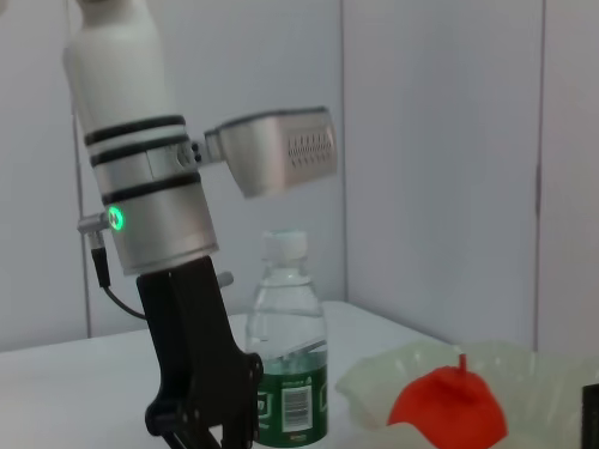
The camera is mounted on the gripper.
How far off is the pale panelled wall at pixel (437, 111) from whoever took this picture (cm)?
Close to 83.9 cm.
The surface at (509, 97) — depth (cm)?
Roughly 72.4 cm.
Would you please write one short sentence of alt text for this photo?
A white and black robot arm beside a water bottle and a pale bowl holding a red object.
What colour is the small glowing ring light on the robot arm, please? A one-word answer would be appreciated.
Green
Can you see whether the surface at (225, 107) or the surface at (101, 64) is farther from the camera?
The surface at (225, 107) is further away.
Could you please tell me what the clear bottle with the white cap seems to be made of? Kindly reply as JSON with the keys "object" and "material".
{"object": "bottle", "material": "plastic"}
